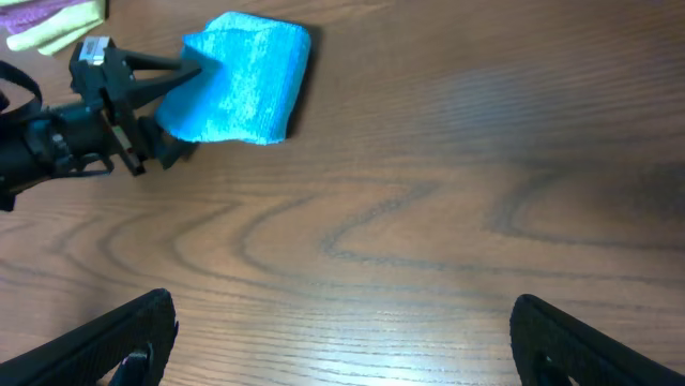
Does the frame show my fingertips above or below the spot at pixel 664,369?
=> The fingertips appear above the spot at pixel 664,369 in the frame.
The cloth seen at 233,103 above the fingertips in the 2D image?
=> Yes.
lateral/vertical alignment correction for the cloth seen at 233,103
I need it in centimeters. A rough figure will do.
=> 10 cm to the left and 1 cm up to line up with the cloth seen at 233,103.
